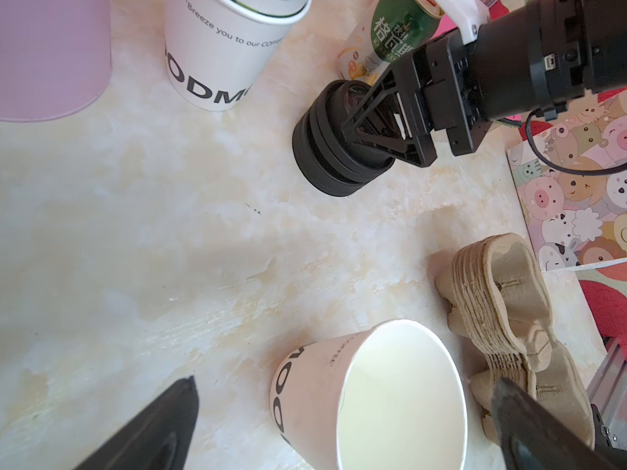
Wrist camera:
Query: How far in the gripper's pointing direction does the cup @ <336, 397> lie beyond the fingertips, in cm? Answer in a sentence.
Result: The along-axis distance from the fingertips to the cup @ <336, 397> works out to 2.8 centimetres.
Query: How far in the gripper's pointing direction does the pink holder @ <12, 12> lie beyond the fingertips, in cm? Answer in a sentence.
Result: The along-axis distance from the fingertips to the pink holder @ <12, 12> works out to 9.7 centimetres.
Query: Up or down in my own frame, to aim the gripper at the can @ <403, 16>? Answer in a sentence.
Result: For pointing at the can @ <403, 16>, the required vertical shift in the gripper frame is up.
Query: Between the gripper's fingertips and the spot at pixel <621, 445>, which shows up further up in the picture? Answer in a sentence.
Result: The gripper's fingertips are further up in the picture.
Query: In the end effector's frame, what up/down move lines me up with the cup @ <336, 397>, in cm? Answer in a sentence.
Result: The TCP, moving up or down in the tool frame to center on the cup @ <336, 397>, needs to go 4.1 centimetres down.
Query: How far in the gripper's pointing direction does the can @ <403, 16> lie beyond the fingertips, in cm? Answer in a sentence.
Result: The along-axis distance from the fingertips to the can @ <403, 16> works out to 27.3 centimetres.
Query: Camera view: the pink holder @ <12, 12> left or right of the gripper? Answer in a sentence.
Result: Relative to the end effector, the pink holder @ <12, 12> falls on the left.
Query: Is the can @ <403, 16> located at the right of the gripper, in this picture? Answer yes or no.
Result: yes
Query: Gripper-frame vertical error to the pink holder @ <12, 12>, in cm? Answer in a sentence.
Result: In the gripper's own frame, the vertical correction needed to align with the pink holder @ <12, 12> is 10.3 centimetres up.
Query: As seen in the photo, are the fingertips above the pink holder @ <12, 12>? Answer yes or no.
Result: No.
